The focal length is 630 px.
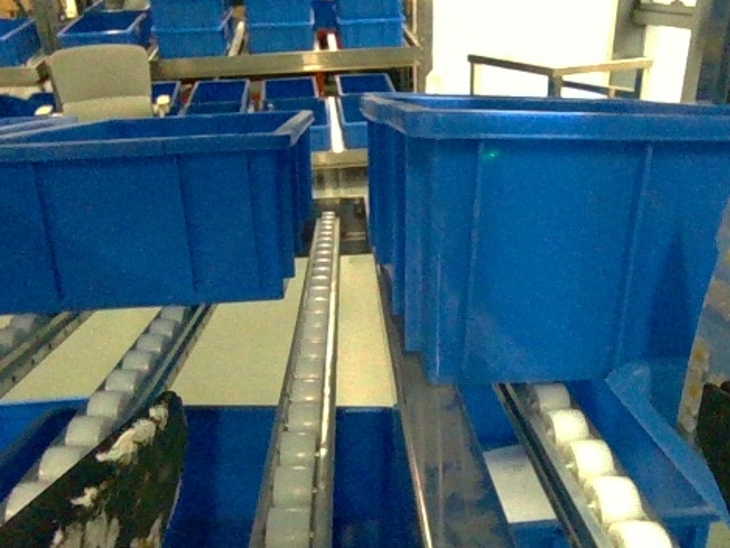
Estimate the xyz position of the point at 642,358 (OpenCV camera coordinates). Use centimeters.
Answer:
(18.0, 5.5, 40.0)

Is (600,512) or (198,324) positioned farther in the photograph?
(198,324)

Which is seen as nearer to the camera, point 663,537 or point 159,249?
point 663,537

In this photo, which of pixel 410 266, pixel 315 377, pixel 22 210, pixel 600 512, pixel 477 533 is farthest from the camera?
pixel 22 210

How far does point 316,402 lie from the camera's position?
451mm

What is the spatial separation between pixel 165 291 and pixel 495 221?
39.4 centimetres

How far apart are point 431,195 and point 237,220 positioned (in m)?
0.307

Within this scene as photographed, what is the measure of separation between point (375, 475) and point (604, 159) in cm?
60.8

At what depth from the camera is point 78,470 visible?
80mm

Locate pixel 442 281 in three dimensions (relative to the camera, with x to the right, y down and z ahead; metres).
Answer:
(0.046, 0.004, 0.371)

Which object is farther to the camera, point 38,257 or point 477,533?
point 38,257

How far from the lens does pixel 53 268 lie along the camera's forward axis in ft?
2.038

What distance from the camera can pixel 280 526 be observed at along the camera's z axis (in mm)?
327

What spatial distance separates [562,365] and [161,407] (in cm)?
34.6

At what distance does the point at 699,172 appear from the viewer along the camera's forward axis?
14.15 inches

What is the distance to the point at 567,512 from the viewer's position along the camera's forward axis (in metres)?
0.345

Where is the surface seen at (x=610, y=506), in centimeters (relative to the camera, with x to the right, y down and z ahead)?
(12.5, 11.8, 31.3)

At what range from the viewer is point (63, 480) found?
0.079 meters

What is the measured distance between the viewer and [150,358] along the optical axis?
53.5 cm

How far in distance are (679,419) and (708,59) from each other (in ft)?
2.274

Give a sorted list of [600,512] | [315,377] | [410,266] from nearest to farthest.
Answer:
[600,512]
[410,266]
[315,377]

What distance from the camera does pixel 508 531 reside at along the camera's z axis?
0.271m
